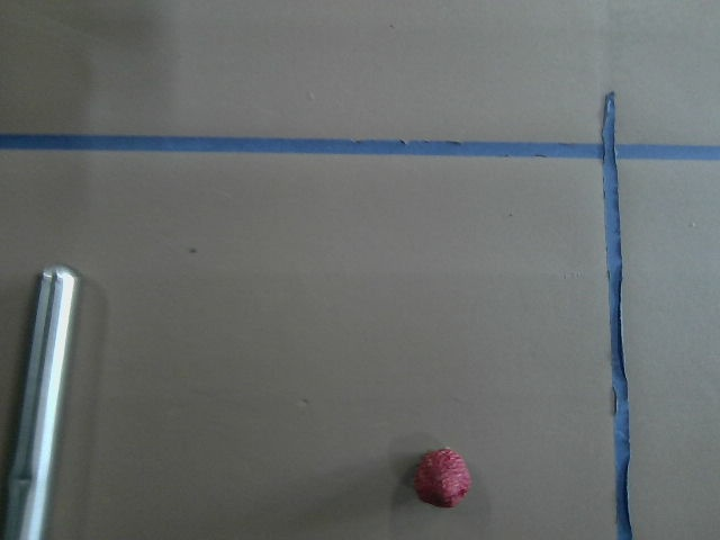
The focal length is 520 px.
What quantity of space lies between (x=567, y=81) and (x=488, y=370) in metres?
0.20

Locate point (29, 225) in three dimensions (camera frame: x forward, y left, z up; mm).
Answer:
(313, 198, 28)

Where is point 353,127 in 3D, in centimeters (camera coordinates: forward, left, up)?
(33.0, 0.4, 9.2)

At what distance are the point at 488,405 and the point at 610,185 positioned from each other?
0.530 feet

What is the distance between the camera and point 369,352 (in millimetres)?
318

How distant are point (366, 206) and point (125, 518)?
231 millimetres

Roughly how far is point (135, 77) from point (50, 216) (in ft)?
0.33

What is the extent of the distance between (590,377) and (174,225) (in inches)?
10.69

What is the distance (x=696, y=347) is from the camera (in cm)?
33.0

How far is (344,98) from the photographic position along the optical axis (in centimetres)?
33.2

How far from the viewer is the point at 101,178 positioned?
31.8 cm

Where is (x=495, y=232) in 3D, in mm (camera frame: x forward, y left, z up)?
(329, -85, 26)

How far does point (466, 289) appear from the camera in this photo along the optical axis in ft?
1.07

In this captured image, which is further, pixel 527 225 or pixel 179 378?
pixel 527 225

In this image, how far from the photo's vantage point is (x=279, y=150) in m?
0.33

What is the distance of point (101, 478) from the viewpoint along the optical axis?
0.30 meters

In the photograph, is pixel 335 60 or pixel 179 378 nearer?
pixel 179 378

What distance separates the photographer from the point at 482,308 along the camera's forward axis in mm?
324

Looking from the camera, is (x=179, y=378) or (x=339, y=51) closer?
(x=179, y=378)

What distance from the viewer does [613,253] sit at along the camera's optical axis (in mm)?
333

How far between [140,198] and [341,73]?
0.15 metres
